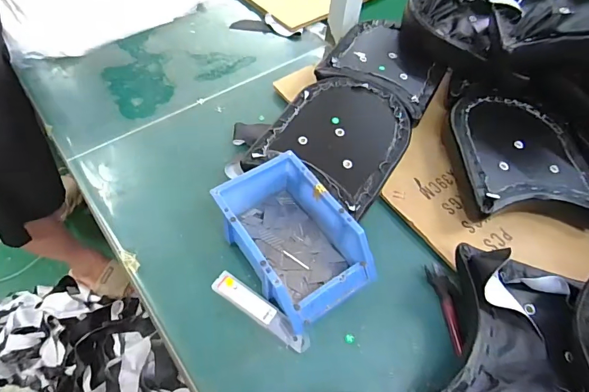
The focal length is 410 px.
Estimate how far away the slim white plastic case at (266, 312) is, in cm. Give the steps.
Opposite edges: (216, 278), (308, 347)
Real span ≈ 13.1 cm
Span in the image = sqrt((308 - 216)^2 + (347 - 278)^2) = 115 px
Distance = focal length * real span / span in the image = 410 * 13.1 / 115 = 46.7 cm
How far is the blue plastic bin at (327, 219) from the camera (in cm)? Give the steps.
Opposite edges: (242, 173), (339, 304)
Real span ≈ 19.4 cm
Span in the image = sqrt((339 - 242)^2 + (304 - 173)^2) = 163 px
Distance = focal length * real span / span in the image = 410 * 19.4 / 163 = 48.8 cm
